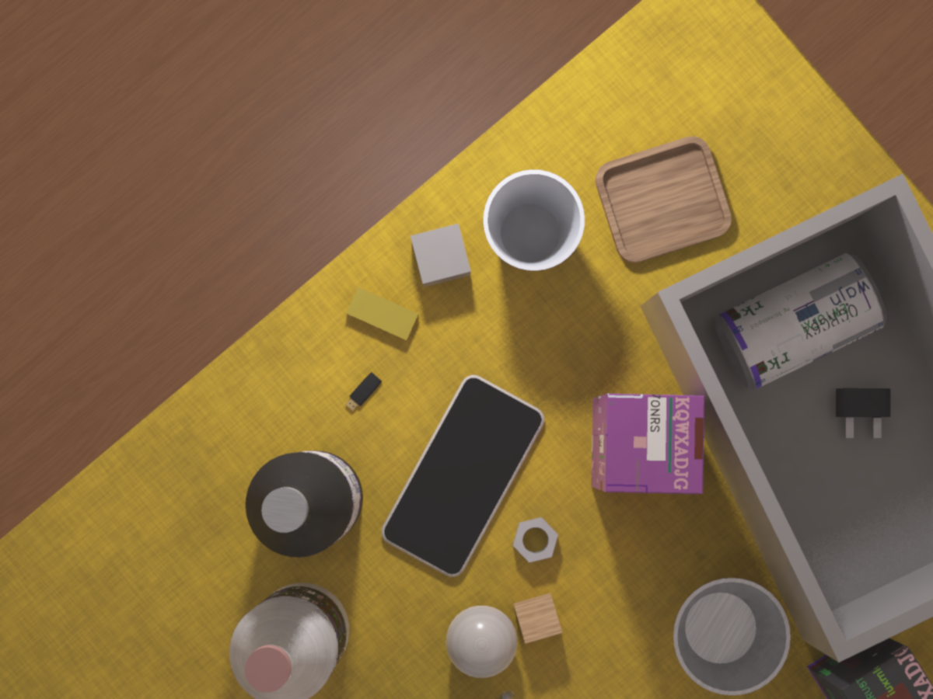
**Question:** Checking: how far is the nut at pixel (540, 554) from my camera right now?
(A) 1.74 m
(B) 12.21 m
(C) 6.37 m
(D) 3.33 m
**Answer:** (A) 1.74 m

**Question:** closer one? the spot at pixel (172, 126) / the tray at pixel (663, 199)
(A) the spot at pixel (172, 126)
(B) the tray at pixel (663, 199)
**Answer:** (B) the tray at pixel (663, 199)

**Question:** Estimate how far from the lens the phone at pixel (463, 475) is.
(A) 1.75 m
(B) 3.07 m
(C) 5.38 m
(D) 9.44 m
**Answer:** (A) 1.75 m

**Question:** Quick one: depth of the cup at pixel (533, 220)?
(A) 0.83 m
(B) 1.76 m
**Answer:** (B) 1.76 m

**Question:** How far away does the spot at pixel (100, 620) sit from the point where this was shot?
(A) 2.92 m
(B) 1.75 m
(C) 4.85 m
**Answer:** (B) 1.75 m

